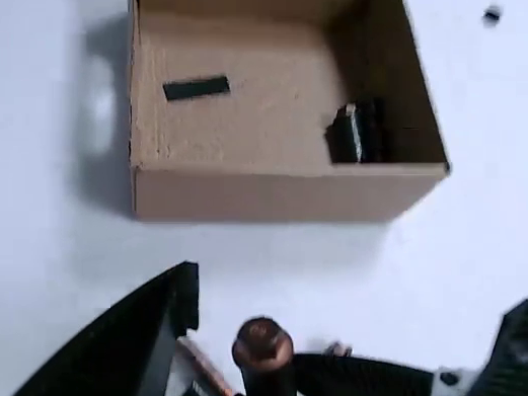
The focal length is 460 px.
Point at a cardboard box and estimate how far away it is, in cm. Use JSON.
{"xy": [306, 41], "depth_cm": 40.6}
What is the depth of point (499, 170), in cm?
38.2
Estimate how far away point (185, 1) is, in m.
0.376
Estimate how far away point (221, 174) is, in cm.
25.5
